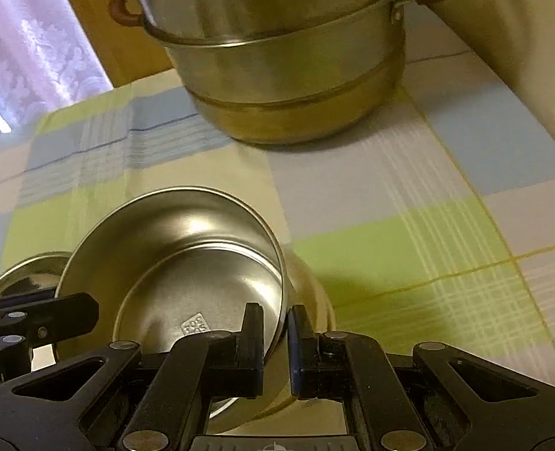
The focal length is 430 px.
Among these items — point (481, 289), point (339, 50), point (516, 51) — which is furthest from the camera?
point (516, 51)

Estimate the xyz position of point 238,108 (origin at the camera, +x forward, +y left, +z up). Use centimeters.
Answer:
(41.1, 3.7, 11.2)

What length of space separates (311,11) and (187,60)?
0.435 feet

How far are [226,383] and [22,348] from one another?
0.081 metres

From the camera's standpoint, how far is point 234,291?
0.623ft

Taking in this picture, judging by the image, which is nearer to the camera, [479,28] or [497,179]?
[497,179]

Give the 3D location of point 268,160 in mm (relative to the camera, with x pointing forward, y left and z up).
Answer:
(460, 10, 68)

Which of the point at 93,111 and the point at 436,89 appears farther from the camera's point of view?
the point at 93,111

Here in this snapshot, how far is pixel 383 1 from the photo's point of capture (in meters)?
0.330

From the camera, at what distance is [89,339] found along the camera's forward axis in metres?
0.180

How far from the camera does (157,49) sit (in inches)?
23.40

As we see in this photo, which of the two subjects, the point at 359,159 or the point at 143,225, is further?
the point at 359,159

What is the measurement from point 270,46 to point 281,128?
92mm

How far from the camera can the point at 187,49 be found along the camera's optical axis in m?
0.370

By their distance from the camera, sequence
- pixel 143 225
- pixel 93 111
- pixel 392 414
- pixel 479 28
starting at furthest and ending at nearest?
pixel 93 111 → pixel 479 28 → pixel 143 225 → pixel 392 414

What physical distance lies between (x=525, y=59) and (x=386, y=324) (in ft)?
1.091

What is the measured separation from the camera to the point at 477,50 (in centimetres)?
50.6

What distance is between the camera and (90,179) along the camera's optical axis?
512 mm

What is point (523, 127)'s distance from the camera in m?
0.408

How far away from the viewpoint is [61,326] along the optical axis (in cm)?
16.7

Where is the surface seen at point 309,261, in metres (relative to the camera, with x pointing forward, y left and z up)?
(0.378, -0.028, -0.031)

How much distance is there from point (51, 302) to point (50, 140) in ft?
1.680

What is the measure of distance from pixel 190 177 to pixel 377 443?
1.429 ft
